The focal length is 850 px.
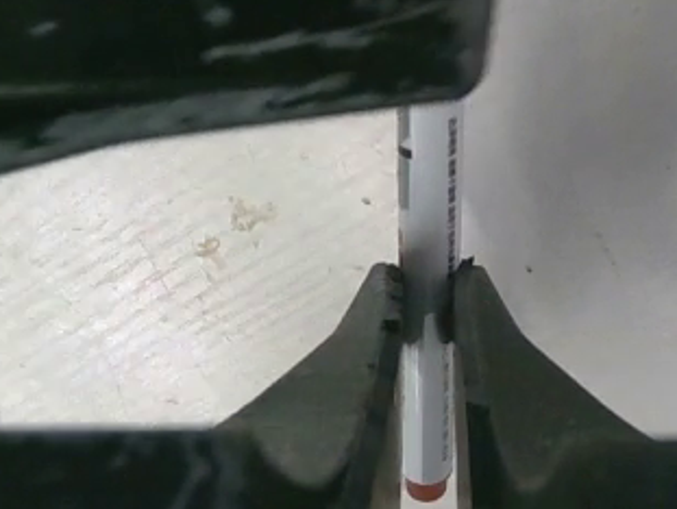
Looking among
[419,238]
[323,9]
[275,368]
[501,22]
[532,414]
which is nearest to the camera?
[323,9]

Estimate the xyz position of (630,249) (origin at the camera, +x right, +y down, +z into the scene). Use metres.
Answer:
(0.059, -0.001, 0.165)

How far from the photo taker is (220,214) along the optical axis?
7.56 inches

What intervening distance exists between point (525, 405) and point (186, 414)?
146mm

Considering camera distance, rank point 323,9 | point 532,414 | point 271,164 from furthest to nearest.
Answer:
1. point 271,164
2. point 532,414
3. point 323,9

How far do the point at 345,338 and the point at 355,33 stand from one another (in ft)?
0.178

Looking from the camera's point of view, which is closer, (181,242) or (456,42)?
(456,42)

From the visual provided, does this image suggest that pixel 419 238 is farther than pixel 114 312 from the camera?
No

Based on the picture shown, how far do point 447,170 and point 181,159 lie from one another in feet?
0.266

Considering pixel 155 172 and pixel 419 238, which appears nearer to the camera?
pixel 419 238

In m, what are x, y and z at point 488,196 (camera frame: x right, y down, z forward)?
(0.031, -0.012, 0.170)

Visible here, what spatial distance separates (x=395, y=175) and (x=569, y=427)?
102mm

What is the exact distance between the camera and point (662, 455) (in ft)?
0.111

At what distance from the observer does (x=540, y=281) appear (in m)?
0.174

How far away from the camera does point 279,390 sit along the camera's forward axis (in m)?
0.094

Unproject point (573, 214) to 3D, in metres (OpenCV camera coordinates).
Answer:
(0.047, -0.008, 0.166)

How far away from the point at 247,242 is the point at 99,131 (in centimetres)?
13.0

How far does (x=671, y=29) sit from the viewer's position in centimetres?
14.6

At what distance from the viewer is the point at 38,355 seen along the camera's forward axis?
0.225m

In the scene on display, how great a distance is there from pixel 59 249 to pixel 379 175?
83 mm

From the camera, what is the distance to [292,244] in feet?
0.621

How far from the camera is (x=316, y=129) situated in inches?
6.96

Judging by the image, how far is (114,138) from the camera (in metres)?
0.064
